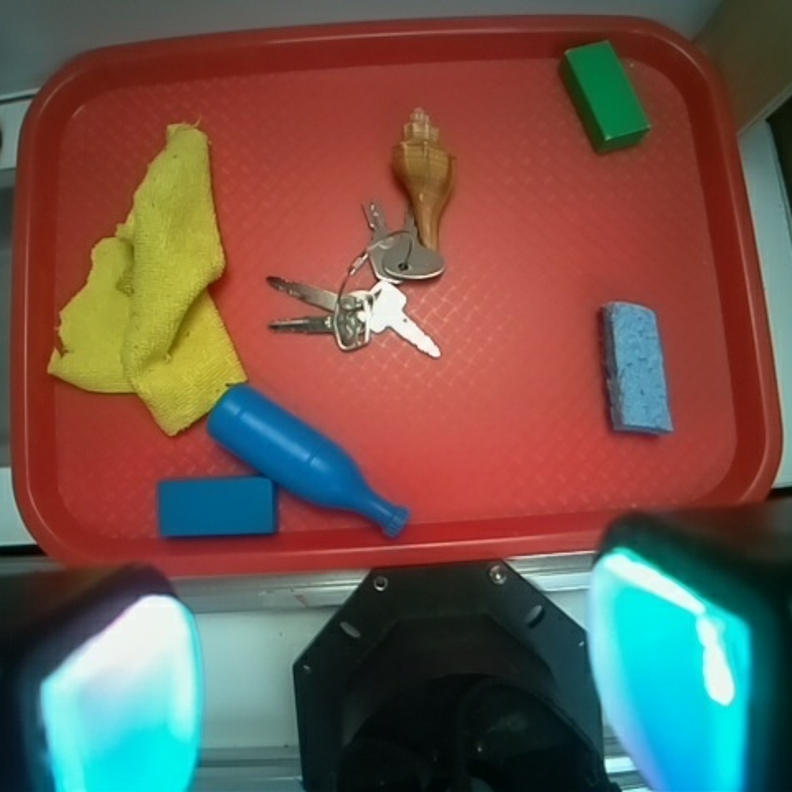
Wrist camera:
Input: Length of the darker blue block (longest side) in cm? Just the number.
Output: 6.5
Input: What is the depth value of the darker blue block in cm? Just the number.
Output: 29.7
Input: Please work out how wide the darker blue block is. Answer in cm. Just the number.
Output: 3.2
